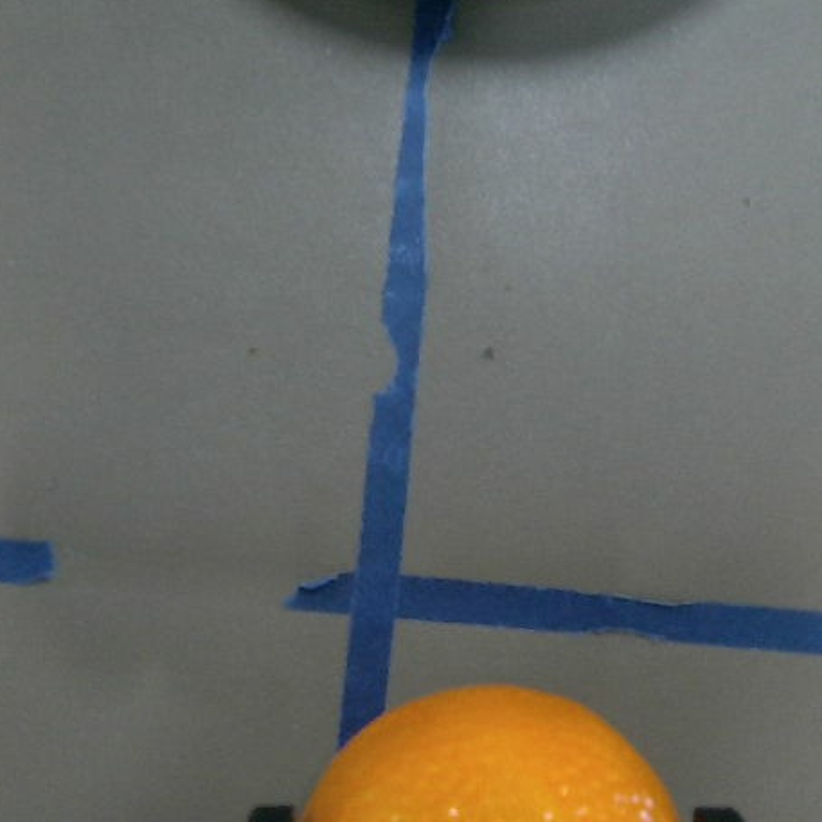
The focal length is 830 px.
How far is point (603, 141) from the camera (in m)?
0.203
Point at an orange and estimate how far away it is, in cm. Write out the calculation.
Location: (488, 750)
Endpoints: (339, 753), (639, 753)
Span in pixels = 639 - 339 = 300 px
Physical span ~ 6.4 cm
Depth = focal length * physical span / span in pixels = 830 * 6.4 / 300 = 17.7 cm
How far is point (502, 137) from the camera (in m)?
0.201
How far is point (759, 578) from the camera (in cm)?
19.3
